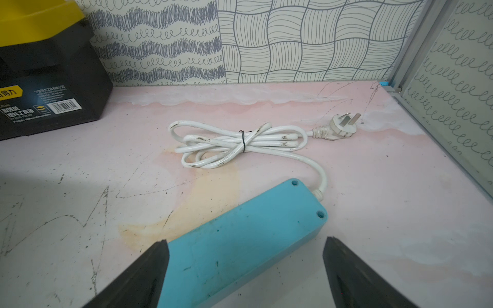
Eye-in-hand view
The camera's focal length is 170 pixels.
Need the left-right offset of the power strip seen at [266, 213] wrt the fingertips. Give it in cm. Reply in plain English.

It comes to 2.0 cm right.

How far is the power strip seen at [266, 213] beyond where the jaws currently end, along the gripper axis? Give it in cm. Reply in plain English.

5.5 cm in the pointing direction.

